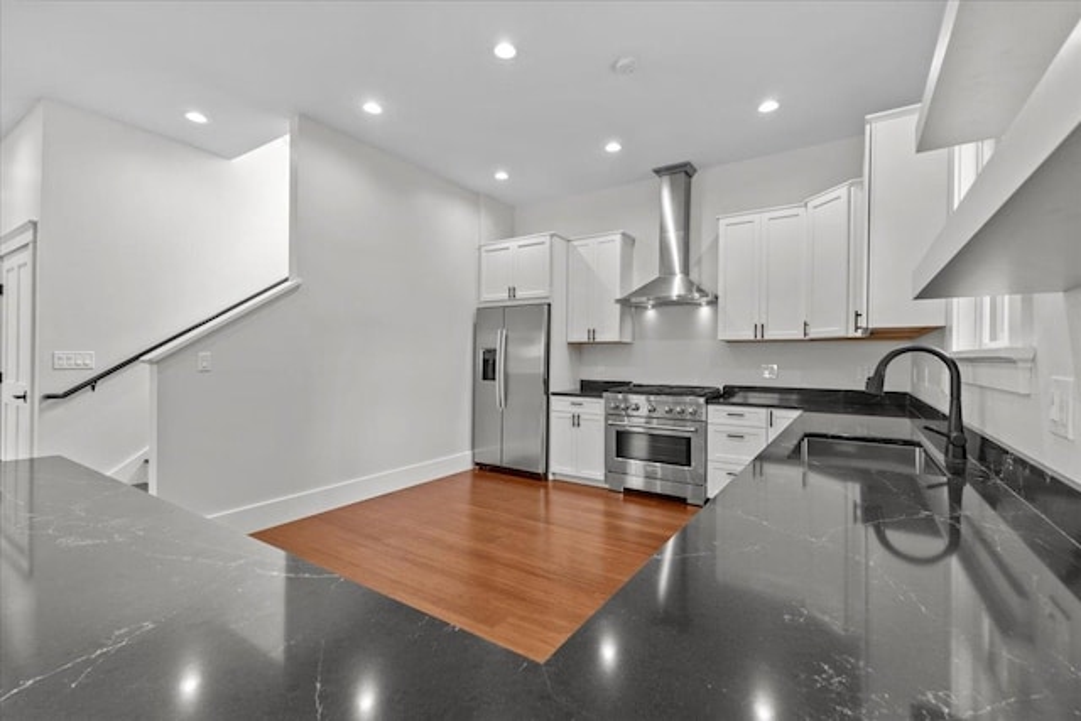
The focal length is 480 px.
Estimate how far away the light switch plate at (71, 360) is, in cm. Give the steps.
Endpoints: (52, 360), (95, 360)
Real span ≈ 29.4 cm
Span in the image = 95 − 52 = 43 px
Depth = focal length × real span / span in the image = 480 × 29.4 / 43 = 328.2 cm
